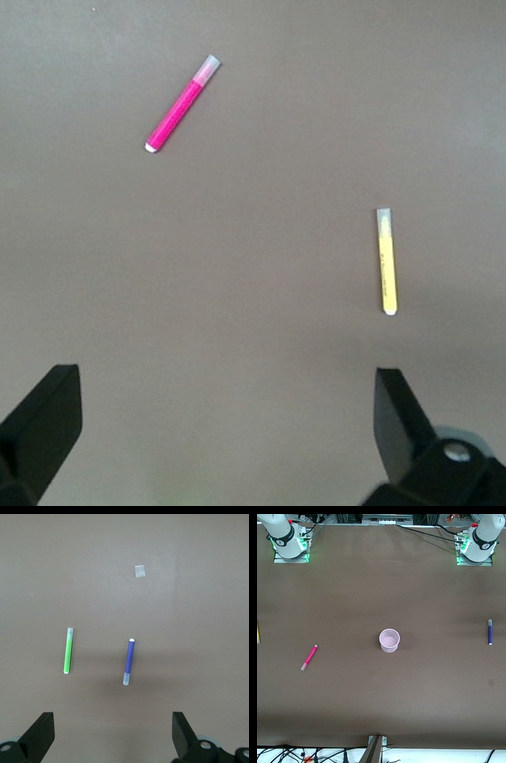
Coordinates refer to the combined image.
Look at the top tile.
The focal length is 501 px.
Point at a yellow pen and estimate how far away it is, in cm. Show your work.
Pixel: (388, 261)
Edge pixels: (384, 207), (390, 315)
Apparent size = sqrt((390 - 384)^2 + (315 - 207)^2) = 108 px
Actual size ≈ 13.3 cm
Depth = focal length * actual size / apparent size = 501 * 13.3 / 108 = 61.7 cm
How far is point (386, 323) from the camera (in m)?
0.626
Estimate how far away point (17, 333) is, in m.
0.624
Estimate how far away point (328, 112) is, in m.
0.593
